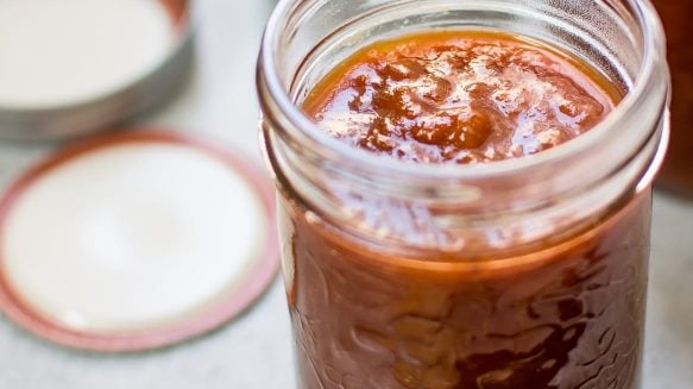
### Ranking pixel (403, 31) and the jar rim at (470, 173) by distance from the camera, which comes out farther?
That would be pixel (403, 31).

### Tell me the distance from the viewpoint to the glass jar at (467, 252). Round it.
It's roughly 42 cm from the lens.

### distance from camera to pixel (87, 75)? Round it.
It's about 57 cm away.

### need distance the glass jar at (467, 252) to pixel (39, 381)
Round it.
approx 13 cm

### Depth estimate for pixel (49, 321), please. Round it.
Depth: 52 cm.

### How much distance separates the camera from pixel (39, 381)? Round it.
Roughly 51 cm from the viewpoint.

